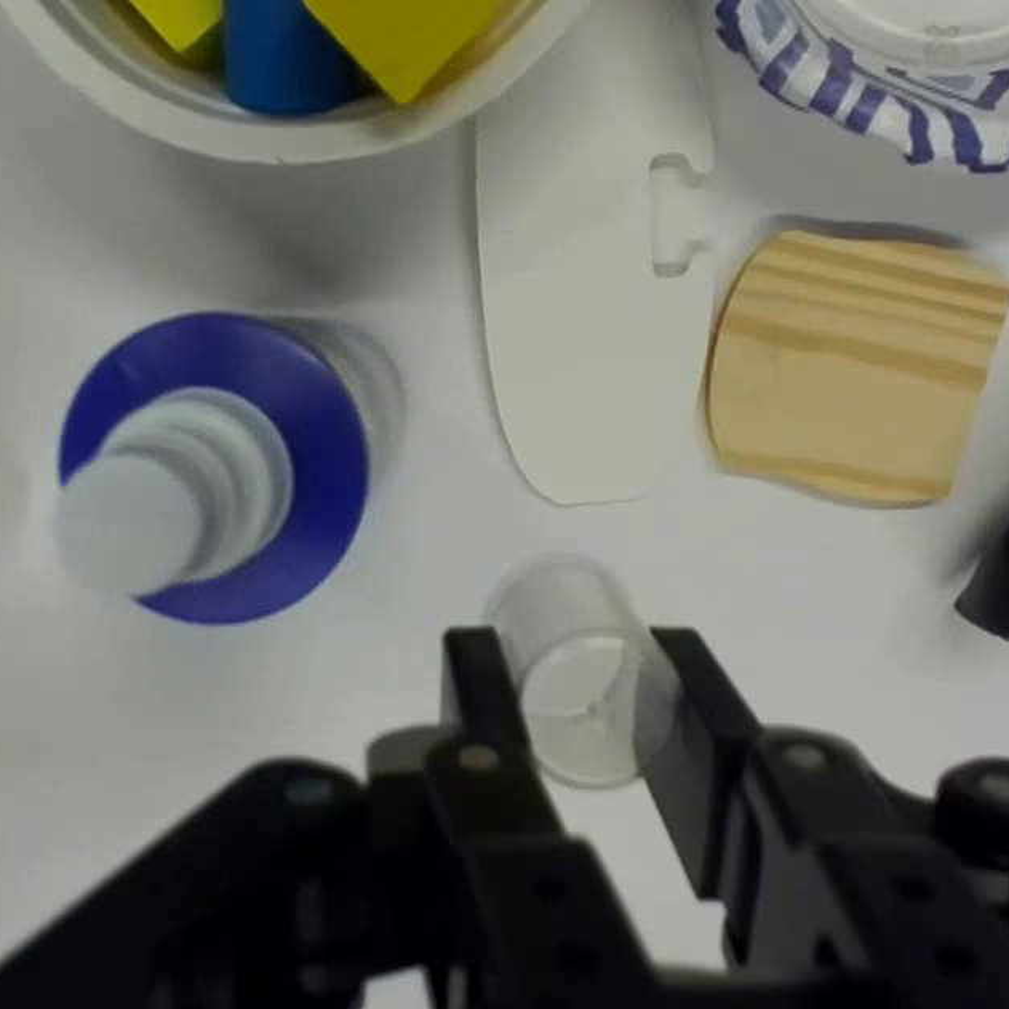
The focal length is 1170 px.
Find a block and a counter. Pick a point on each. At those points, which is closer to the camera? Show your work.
Block: pixel (851, 368), depth ≈ 30.7 cm
Counter: pixel (170, 721), depth ≈ 34.8 cm
Comparison: 30.7 < 34.8
Closer to the camera: block
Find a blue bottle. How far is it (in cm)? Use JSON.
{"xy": [325, 480], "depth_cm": 19.0}
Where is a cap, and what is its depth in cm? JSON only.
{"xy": [584, 688], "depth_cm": 15.7}
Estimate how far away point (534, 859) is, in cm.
10.1
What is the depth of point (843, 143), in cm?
30.1
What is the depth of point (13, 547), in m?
0.340
